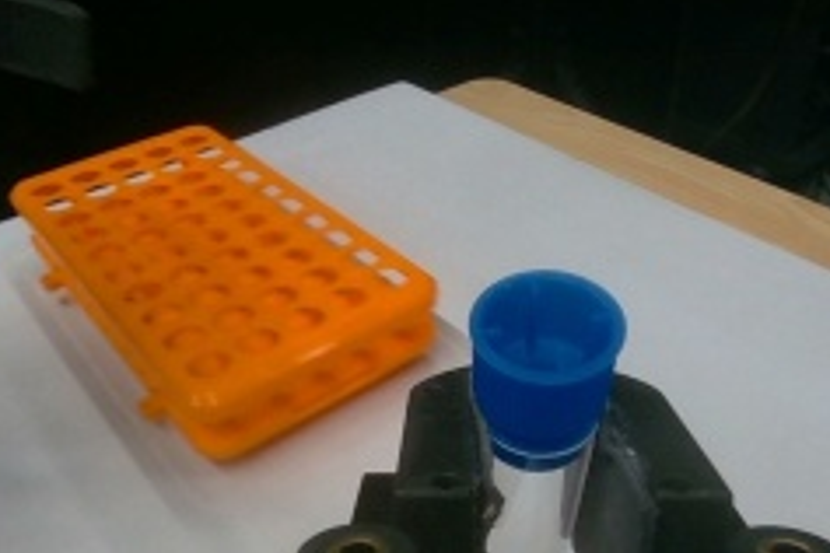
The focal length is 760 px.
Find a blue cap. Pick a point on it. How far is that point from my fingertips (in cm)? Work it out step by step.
Where the fingertips would meet: pixel (514, 439), depth ≈ 11.2 cm
Blue cap: pixel (544, 316), depth ≈ 7.1 cm
Ahead = object depth - fingertip depth = 7.1 - 11.2 = -4.1 cm
Right of the fingertips ≈ 0.0 cm
Down from the fingertips ≈ -1.4 cm
Distance = √(ahead² + right² + down²) = √((-4.1)² + 0.0² + (-1.4)²) = 4.3 cm
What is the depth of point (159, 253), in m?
0.373
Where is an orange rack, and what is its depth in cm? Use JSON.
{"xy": [260, 309], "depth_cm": 33.3}
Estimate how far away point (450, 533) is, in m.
0.071
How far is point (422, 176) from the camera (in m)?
0.515
